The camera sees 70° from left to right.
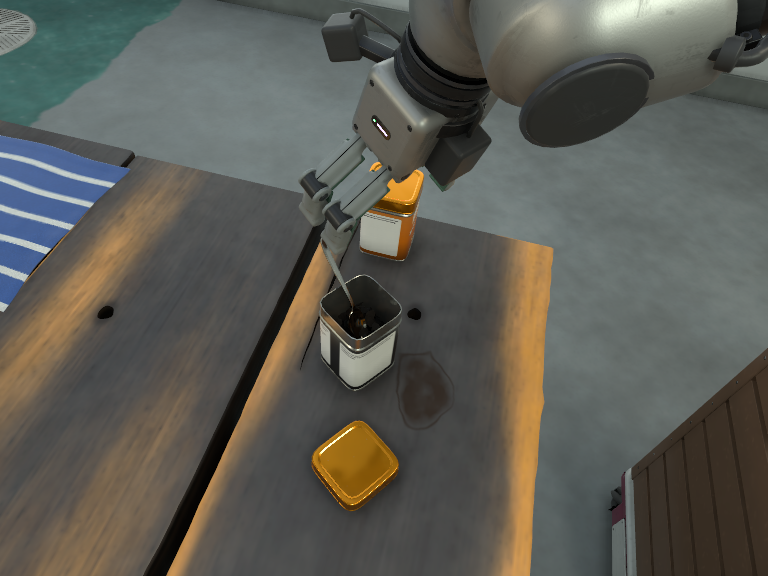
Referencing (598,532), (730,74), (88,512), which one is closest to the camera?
(88,512)

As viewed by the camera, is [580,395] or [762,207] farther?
[762,207]

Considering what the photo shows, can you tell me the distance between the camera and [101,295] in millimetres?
737

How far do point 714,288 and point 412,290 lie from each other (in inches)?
60.14

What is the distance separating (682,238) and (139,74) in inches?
91.63

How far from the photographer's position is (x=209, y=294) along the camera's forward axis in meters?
0.751

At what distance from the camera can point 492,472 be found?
2.046ft

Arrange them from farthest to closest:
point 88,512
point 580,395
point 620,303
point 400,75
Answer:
point 620,303 > point 580,395 > point 88,512 > point 400,75

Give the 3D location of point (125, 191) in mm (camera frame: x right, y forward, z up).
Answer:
(-407, 865, 152)

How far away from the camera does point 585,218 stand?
2.036 metres

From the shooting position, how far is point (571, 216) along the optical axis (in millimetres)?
2037

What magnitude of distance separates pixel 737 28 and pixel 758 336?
1883mm

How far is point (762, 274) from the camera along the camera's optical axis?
1.921 metres

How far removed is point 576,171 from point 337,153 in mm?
2022

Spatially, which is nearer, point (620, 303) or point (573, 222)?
point (620, 303)

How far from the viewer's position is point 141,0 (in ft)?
9.305

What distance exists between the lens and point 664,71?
210 mm

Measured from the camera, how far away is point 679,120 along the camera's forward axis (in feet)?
8.194

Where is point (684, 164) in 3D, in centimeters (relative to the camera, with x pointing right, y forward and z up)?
(125.2, 229.1, 51.5)

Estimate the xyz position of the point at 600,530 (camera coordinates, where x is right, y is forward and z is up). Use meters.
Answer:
(0.525, 1.334, -0.589)

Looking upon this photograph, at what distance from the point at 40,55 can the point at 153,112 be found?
69.8 cm

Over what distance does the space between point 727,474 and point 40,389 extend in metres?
1.015
